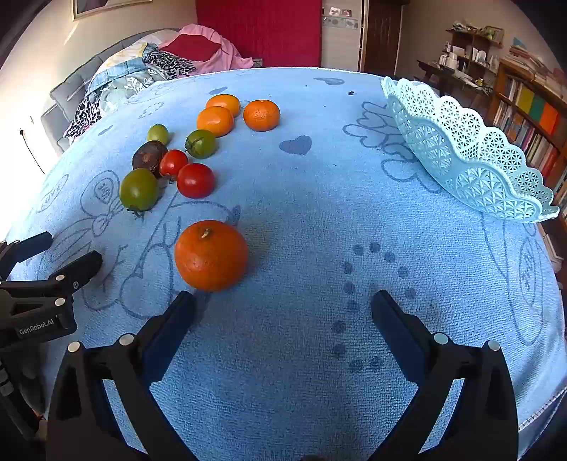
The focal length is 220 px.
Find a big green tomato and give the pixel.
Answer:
(138,190)

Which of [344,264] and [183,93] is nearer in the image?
[344,264]

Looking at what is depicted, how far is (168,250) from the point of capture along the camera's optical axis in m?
0.133

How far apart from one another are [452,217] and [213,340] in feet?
0.608

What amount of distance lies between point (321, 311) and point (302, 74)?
47.9 centimetres

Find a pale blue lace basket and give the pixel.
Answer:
[468,160]

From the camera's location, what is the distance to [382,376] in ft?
0.272

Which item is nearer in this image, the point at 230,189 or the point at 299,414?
the point at 299,414

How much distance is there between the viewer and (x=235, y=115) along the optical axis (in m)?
0.238

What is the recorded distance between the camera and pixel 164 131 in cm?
20.3

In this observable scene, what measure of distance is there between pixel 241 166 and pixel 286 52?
307.9 cm

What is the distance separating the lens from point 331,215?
0.477 ft

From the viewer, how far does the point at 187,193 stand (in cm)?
15.0

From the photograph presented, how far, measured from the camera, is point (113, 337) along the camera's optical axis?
9.5 centimetres

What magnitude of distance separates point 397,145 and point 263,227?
6.69 inches

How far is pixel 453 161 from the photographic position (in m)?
0.097

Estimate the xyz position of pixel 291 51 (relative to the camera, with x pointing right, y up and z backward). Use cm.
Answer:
(14.5, 240.6, -215.3)

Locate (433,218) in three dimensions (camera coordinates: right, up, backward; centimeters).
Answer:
(11.5, 1.1, -13.5)

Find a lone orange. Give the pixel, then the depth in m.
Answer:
[211, 261], 0.097 m

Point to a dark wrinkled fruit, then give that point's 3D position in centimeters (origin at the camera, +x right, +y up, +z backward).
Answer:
[149,156], at (-12.4, 7.2, -17.0)

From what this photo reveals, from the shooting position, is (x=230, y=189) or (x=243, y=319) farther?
(x=230, y=189)
